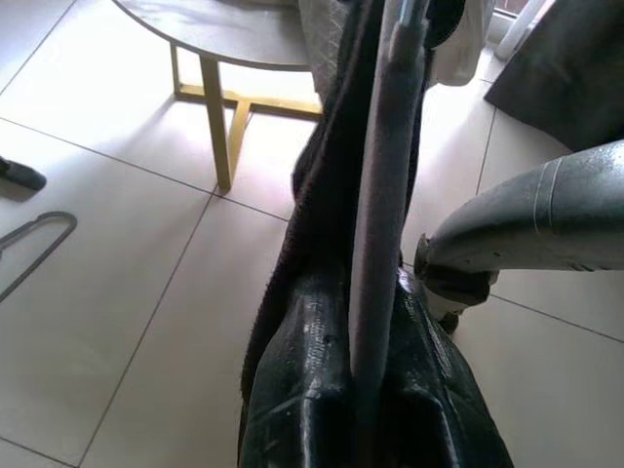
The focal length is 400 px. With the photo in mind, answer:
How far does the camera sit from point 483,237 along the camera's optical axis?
0.395 m

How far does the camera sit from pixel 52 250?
78.7cm

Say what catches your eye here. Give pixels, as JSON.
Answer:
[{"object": "grey hanger", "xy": [385, 196]}]

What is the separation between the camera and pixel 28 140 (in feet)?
2.807

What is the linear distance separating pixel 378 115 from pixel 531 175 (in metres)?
0.328

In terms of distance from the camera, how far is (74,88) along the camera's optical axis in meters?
0.901

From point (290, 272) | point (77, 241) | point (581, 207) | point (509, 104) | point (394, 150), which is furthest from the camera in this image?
point (509, 104)

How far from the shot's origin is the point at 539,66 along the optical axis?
0.933 metres

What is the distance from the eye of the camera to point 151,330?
2.484ft

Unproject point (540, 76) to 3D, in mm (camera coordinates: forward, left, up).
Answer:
(946, -544, 380)

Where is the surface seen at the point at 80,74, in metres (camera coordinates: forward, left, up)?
(0.912, 0.544, 0.370)

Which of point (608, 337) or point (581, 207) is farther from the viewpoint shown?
point (608, 337)

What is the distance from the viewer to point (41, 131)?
2.836ft

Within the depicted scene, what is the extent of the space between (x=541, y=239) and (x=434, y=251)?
0.181 m

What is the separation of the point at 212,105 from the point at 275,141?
283 mm

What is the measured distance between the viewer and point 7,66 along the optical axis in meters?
0.910

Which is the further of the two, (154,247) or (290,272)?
(154,247)

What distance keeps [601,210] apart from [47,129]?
39.77 inches
